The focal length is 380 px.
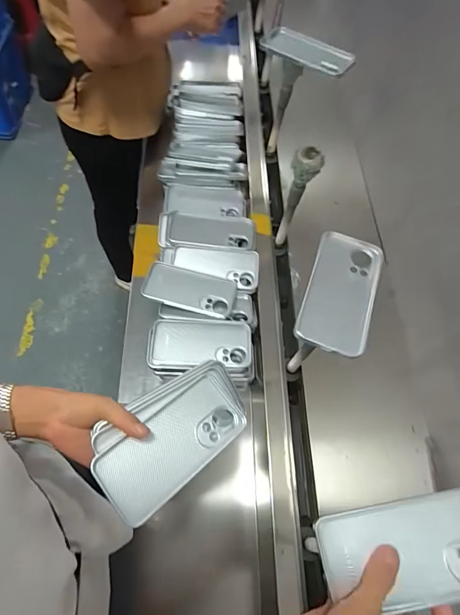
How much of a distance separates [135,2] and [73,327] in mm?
1144

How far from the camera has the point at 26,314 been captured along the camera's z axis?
1515mm

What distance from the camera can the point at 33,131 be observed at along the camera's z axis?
1984mm

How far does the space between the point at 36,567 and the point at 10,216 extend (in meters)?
1.88

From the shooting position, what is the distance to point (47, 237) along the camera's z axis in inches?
66.45

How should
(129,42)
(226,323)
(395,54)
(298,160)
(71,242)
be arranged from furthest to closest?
(71,242), (395,54), (129,42), (226,323), (298,160)

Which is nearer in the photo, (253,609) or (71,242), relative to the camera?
(253,609)

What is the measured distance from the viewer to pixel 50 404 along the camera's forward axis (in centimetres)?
40.2

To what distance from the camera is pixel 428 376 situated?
2.195 feet

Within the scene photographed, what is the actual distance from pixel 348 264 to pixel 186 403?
0.27 meters

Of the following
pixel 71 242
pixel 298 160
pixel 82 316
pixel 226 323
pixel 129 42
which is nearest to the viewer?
pixel 298 160

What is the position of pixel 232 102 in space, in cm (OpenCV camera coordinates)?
(-0.2, -54.9, 100.9)

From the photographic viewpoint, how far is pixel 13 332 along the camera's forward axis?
58.89 inches

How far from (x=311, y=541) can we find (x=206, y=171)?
2.351 feet

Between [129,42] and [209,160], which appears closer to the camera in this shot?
[129,42]

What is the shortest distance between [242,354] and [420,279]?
361mm

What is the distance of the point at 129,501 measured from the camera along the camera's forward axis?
1.204 feet

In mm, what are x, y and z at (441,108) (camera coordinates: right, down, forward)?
(317, -305, 604)

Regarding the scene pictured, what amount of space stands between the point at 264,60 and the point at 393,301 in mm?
663

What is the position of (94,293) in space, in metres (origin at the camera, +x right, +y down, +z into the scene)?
(-0.589, -0.066, 1.578)

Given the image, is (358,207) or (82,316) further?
(82,316)

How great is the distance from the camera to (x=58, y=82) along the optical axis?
0.89 m

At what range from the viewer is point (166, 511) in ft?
2.89
